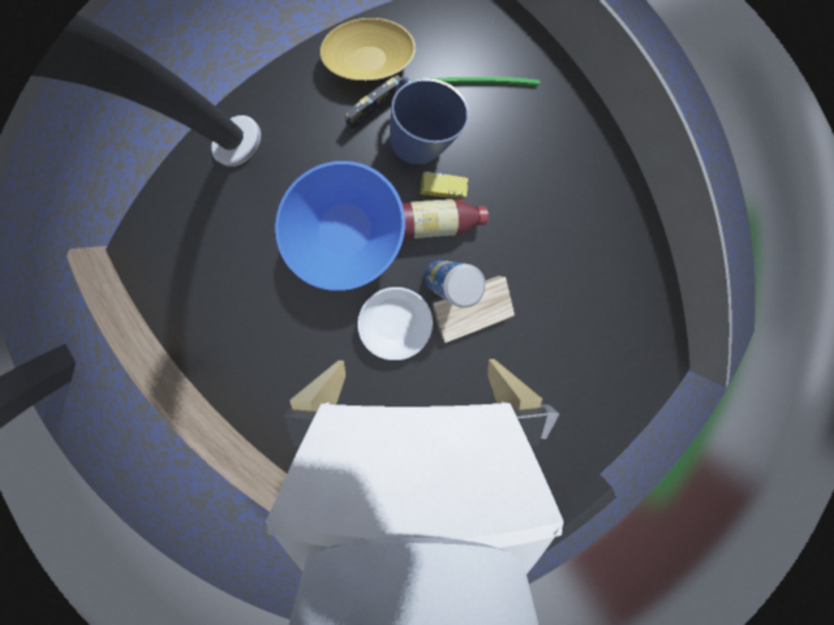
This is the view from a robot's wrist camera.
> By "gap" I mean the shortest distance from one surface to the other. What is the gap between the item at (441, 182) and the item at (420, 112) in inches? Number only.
0.7
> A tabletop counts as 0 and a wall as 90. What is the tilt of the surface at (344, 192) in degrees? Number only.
60
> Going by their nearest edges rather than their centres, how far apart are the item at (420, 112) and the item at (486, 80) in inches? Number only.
1.8
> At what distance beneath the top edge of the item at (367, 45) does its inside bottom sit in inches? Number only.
1.5
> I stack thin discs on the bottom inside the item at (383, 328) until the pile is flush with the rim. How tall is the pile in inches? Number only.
1.4
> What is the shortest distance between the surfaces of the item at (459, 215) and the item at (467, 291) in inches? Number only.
1.5
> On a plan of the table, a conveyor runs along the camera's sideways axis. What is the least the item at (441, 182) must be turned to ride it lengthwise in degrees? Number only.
5
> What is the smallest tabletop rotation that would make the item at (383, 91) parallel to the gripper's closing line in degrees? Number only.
44
